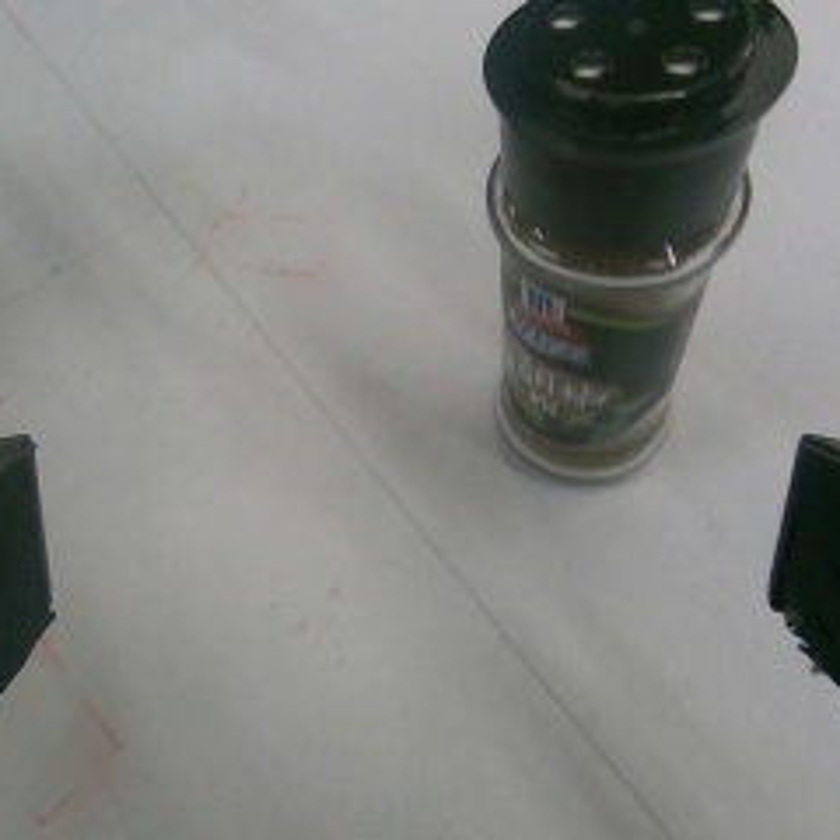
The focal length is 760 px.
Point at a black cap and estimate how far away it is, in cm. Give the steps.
Pixel: (635, 82)
Edges: (502, 127), (754, 127)
Span in the image = 754 − 502 = 252 px
Real span ≈ 3.3 cm
Distance = focal length × real span / span in the image = 760 × 3.3 / 252 = 10.0 cm
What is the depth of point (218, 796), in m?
0.163
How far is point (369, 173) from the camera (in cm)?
25.3
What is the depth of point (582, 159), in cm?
10.5
